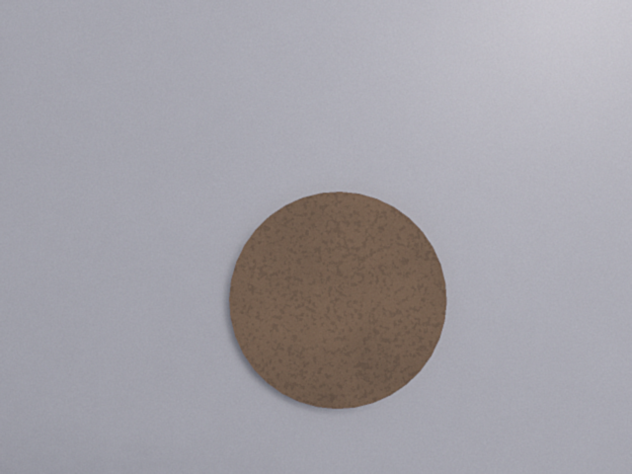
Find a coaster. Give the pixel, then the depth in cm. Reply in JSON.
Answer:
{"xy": [338, 300], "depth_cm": 29.0}

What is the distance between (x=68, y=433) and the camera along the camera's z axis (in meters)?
0.294

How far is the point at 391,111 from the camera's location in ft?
0.961

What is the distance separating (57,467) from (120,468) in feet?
0.100

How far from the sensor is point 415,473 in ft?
0.972

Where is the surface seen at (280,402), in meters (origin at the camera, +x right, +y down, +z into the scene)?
(-0.017, 0.080, 0.295)

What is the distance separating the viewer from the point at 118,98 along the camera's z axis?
291 millimetres

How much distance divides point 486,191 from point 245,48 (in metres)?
0.134

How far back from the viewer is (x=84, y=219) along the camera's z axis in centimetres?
29.2

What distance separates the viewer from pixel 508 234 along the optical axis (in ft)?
0.967

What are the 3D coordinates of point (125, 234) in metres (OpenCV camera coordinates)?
(-0.091, -0.001, 0.292)

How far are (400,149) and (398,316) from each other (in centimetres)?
8.0

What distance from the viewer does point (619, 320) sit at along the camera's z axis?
0.972ft

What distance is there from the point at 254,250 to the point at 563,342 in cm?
15.6

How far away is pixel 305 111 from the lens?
0.959 ft
